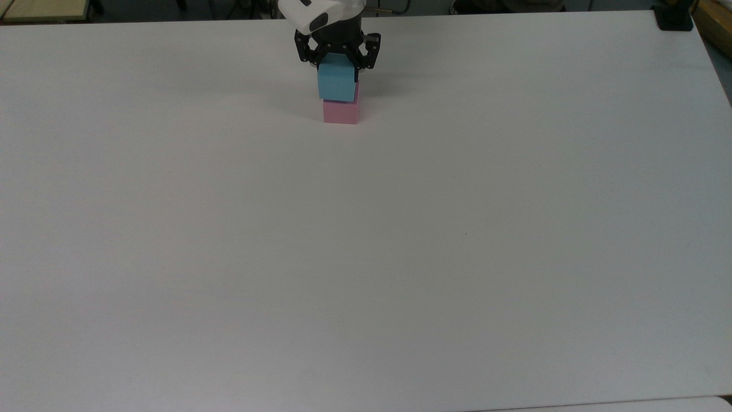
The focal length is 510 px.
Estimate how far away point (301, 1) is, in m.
0.715
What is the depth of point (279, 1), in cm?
72.4
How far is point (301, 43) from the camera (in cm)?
83.9
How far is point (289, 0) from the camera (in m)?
0.718
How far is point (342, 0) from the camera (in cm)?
71.1
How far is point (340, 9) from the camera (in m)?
0.720
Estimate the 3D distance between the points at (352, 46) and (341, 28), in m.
0.068
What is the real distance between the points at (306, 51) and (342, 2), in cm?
16.0
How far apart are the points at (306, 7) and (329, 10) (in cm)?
3.3
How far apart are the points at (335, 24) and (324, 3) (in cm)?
5.6
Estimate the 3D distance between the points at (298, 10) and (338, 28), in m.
0.077
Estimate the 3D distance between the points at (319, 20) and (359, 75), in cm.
19.7
